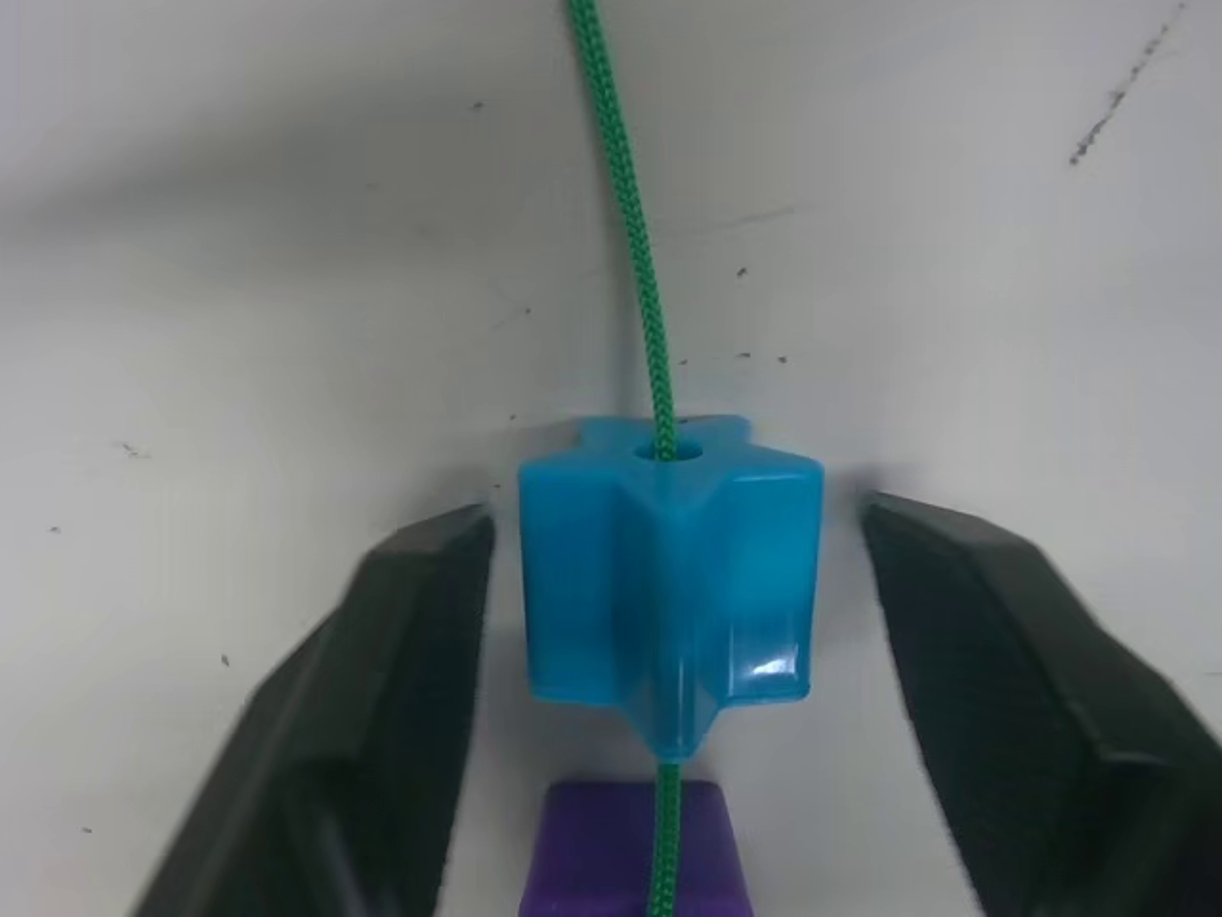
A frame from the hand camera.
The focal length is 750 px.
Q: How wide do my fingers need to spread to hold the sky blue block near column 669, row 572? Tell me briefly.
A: The sky blue block near column 669, row 572 is roughly 0.033m across.
